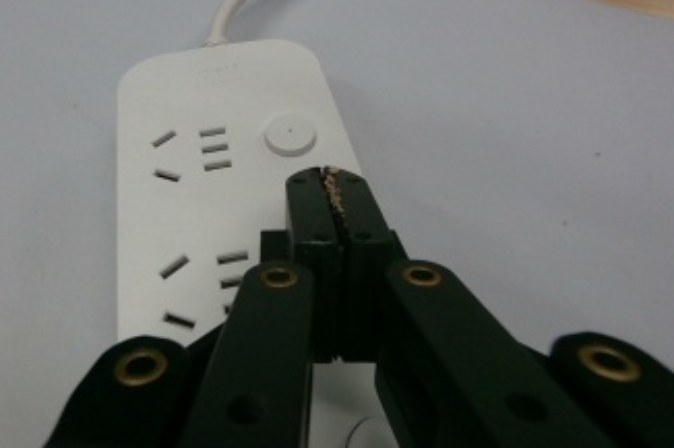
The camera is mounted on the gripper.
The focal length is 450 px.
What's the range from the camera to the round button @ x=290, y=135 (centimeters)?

About 13.1 centimeters.

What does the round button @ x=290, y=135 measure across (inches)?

I'd put it at 0.6 inches.

